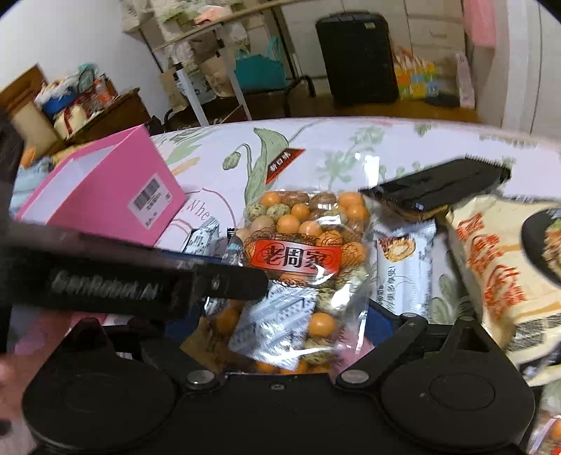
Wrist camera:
Quick one: is the silvery wrapper at (271, 329) under 2 cm wide? Return a boolean.
False
Tell me which of the pink box at (115, 188) and the silvery wrapper at (271, 329) is more distant from the lens.
The pink box
